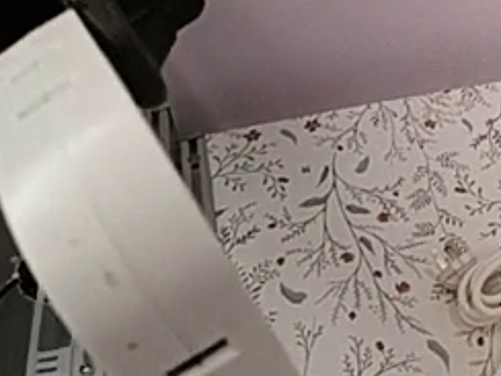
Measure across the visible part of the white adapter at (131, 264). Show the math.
Physical size ≈ 1.6 cm
Edge pixels: (58, 308), (204, 221)
Size in the image = √((204 − 58)² + (308 − 221)²) = 170 px
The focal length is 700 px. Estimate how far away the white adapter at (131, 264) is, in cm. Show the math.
Distance from the camera = focal length × physical size ÷ size in the image = 700 × 1.6 ÷ 170 = 6.6 cm
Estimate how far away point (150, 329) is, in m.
0.067
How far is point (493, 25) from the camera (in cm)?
71.3
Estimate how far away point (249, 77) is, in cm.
76.5
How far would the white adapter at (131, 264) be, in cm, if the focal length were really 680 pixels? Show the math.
Distance from the camera = focal length × physical size ÷ size in the image = 680 × 1.6 ÷ 170 = 6.4 cm
